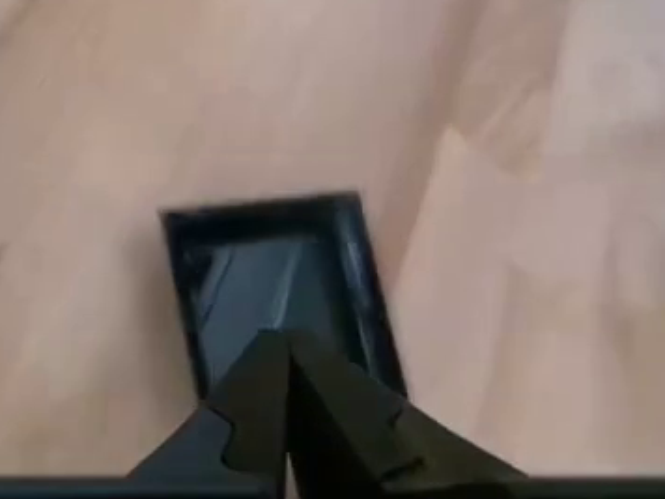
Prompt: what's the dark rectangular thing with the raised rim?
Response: It looks like a shallow black tray.

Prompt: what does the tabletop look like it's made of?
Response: Light wood or wood-look laminate

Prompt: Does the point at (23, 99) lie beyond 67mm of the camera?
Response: yes

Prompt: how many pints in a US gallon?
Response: There are 8 US pints in a US gallon.

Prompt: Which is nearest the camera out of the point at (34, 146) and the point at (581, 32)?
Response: the point at (34, 146)

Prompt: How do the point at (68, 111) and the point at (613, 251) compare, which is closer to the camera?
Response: the point at (68, 111)

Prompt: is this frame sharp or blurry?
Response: It's blurry, with soft edges and little fine detail.

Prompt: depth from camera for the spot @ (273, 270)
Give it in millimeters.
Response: 172mm

